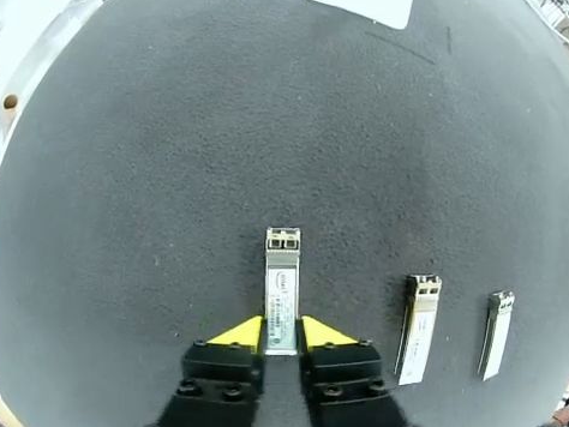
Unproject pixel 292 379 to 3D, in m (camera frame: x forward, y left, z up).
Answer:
(0.103, -0.004, -0.080)

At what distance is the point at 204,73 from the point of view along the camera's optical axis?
0.423 feet

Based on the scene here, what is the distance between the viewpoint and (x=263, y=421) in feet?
0.324

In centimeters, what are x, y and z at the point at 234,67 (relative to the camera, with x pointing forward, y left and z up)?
(12.9, 2.9, 8.6)

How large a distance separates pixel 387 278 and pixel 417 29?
184 mm

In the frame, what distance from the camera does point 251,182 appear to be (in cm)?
11.8

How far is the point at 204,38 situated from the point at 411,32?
0.148 meters

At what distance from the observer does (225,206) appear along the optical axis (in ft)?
0.381

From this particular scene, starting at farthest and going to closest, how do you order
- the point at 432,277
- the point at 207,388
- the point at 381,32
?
the point at 381,32, the point at 432,277, the point at 207,388

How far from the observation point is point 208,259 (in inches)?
4.43

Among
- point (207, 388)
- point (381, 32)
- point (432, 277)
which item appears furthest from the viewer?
point (381, 32)

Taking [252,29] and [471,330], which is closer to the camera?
[471,330]

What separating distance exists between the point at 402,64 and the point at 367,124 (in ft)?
0.196

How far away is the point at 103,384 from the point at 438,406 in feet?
0.681

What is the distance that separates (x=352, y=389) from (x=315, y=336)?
2.6 cm

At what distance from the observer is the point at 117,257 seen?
0.113 m

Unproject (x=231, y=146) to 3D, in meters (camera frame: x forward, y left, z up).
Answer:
(0.121, 0.026, 0.033)

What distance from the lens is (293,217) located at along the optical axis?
11.5cm

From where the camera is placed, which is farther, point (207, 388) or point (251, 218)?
point (251, 218)

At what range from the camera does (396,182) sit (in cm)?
11.8

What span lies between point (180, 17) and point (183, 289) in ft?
0.635

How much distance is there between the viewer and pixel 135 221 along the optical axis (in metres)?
0.116
